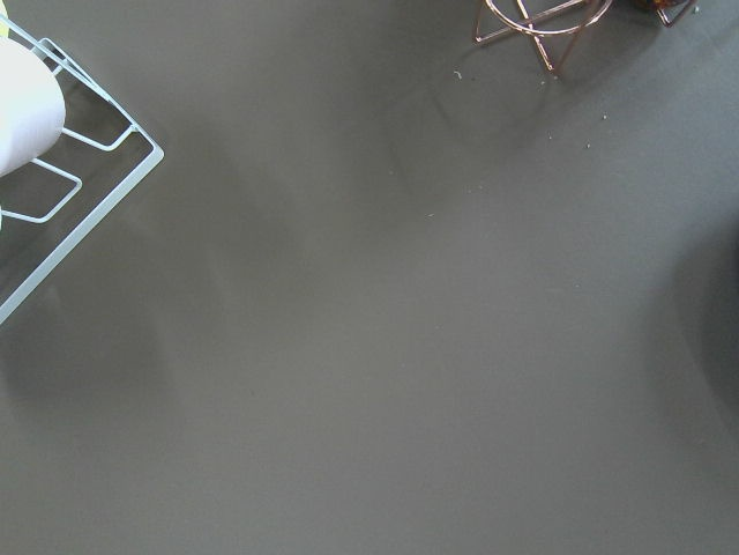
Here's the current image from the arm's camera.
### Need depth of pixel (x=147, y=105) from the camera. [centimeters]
Somewhere near 40.6 cm.

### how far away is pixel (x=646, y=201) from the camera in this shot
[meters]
Somewhere near 0.374 m.

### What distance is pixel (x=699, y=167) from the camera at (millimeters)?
Somewhere near 374 mm.

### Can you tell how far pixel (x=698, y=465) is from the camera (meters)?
Approximately 0.356 m.

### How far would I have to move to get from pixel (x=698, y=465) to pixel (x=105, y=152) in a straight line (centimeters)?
I get 47.4 cm.

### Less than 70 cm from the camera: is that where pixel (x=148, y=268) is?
Yes

